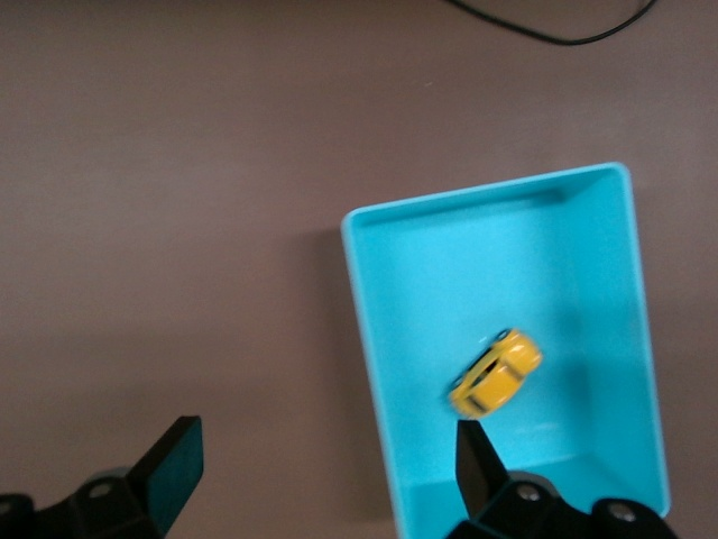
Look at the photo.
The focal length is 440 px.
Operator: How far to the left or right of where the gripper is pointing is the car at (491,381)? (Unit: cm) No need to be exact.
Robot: Right 14 cm.
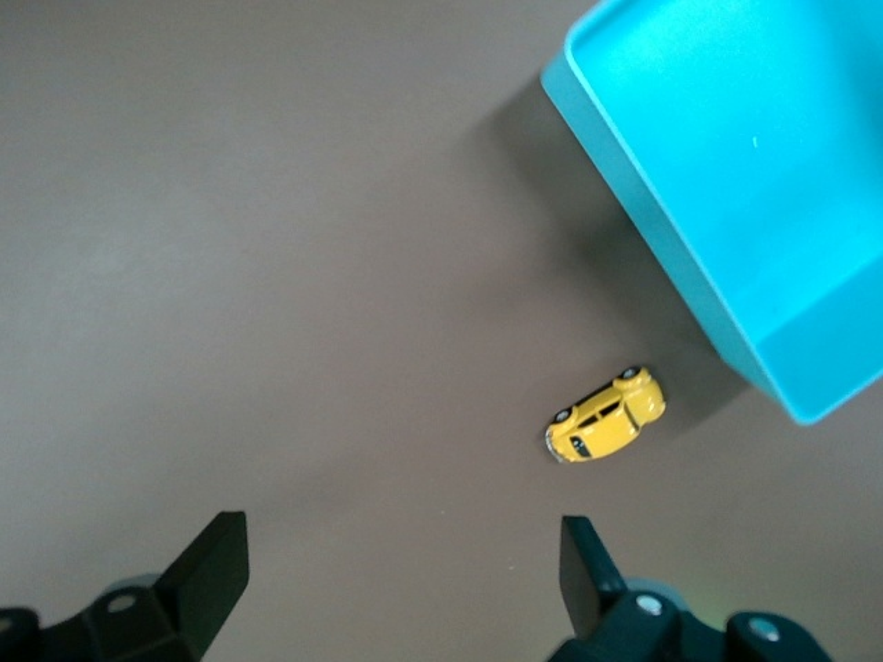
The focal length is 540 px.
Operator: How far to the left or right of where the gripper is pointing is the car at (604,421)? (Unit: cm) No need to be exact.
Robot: Right 15 cm.
